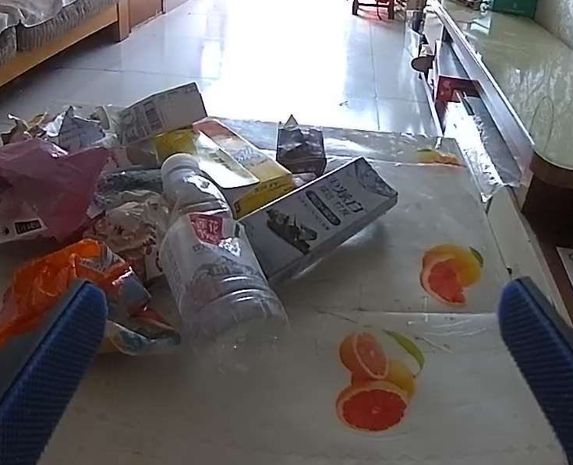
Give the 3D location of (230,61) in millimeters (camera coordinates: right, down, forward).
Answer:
(-262, -774, 2087)

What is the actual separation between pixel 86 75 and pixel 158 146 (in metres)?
1.707

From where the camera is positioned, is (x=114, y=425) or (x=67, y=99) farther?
(x=67, y=99)

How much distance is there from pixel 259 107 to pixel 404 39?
139.4 cm

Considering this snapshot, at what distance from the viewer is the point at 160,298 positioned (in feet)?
1.102

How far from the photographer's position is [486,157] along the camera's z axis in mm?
901

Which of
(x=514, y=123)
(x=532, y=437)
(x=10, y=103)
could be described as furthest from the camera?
(x=10, y=103)

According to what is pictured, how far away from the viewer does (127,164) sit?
0.396 metres

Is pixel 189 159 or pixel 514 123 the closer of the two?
pixel 189 159

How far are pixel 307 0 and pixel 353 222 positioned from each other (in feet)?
11.446

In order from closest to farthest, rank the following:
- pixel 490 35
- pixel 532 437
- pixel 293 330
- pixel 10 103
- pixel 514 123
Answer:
pixel 532 437 → pixel 293 330 → pixel 514 123 → pixel 490 35 → pixel 10 103

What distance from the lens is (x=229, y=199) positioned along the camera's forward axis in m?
0.374

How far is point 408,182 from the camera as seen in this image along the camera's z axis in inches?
18.81

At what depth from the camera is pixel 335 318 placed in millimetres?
330

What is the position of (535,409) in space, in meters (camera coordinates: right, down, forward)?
(0.154, 0.119, 0.261)

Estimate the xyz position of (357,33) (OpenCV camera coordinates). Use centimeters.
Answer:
(42.4, -117.9, 265.8)

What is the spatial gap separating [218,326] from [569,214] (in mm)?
720

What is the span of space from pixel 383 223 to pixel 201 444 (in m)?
0.251

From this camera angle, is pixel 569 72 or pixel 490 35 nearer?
pixel 569 72

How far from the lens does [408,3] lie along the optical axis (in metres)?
2.951

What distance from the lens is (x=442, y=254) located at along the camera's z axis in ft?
1.275

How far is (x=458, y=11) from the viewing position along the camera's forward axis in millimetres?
1491

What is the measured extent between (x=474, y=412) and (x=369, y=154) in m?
0.327
